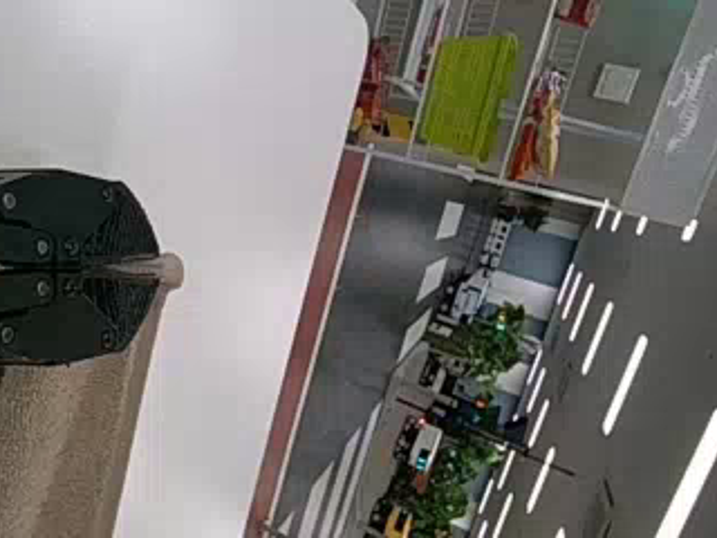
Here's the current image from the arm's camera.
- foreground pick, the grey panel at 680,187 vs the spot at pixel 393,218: The grey panel at 680,187.
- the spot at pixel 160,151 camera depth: 0.30m.
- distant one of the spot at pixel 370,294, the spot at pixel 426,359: The spot at pixel 426,359.
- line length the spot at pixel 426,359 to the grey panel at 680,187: 8.01m.
